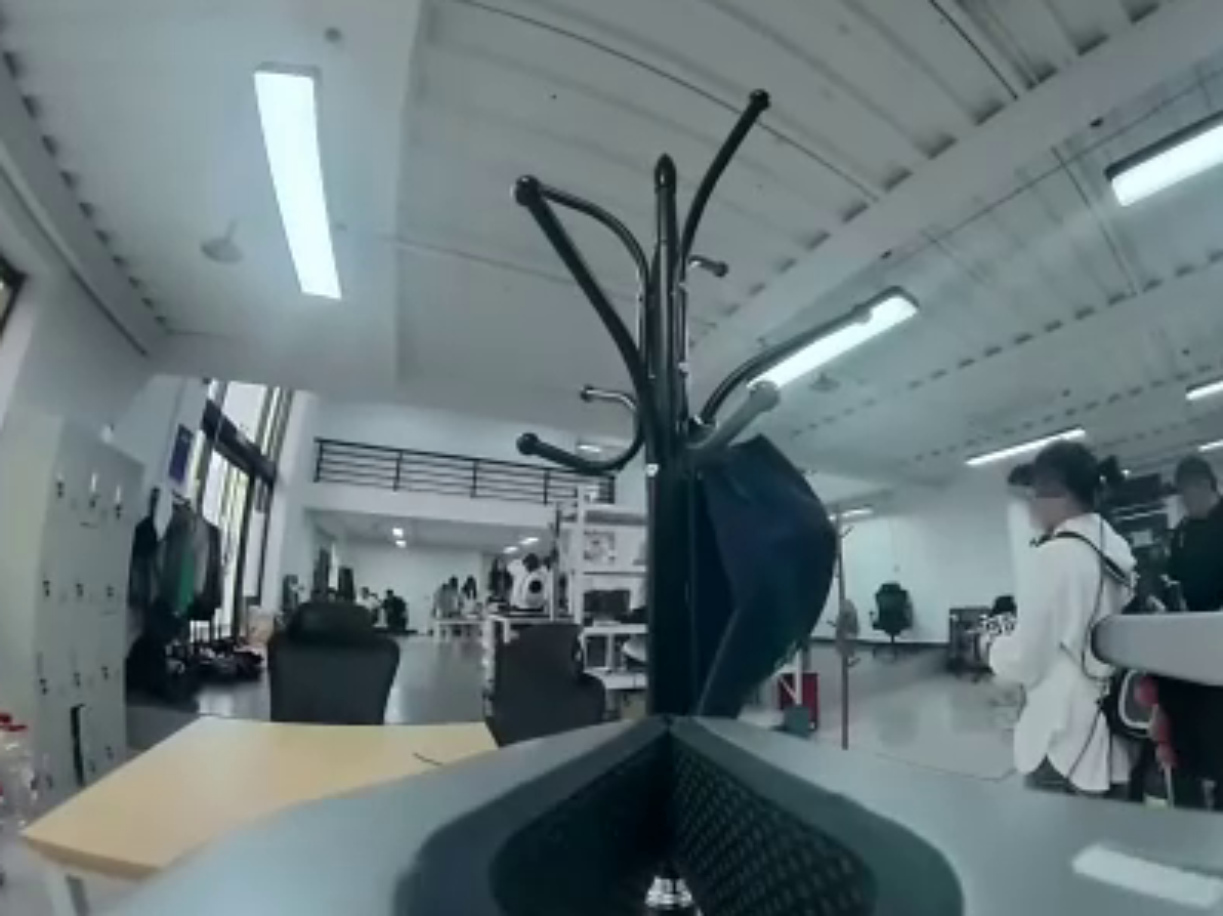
Query: Does a 25cm opening suffice to grasp the dark fabric at [766, 539] across its width?
Options: No | Yes
Result: Yes
Query: What is the longest dimension of the dark fabric at [766, 539]?
Options: 19.1cm | 40.6cm | 4.2cm | 9.0cm
Result: 19.1cm
Query: Which is more close to camera, the dark fabric at [766, 539] or the garment at [1067, 594]?
Options: the garment | the dark fabric
Result: the dark fabric
Query: Any idea how far the dark fabric at [766, 539] is from the garment at [1067, 594]?
Options: 120.3cm | 218.5cm
Result: 120.3cm
